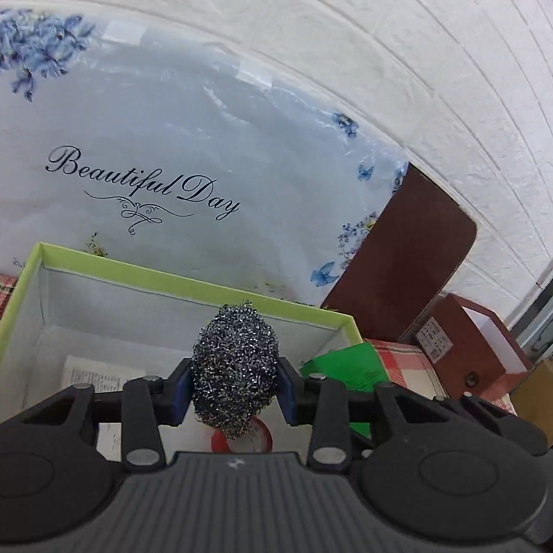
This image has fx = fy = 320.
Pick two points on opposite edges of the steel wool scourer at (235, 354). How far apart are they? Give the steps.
Real size: about 6.2 cm
Opposite edges: (235, 304), (235, 439)
Size in the image = 439 - 304 = 135 px
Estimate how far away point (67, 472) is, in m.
0.049
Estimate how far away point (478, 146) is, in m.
0.285
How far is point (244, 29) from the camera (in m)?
0.189
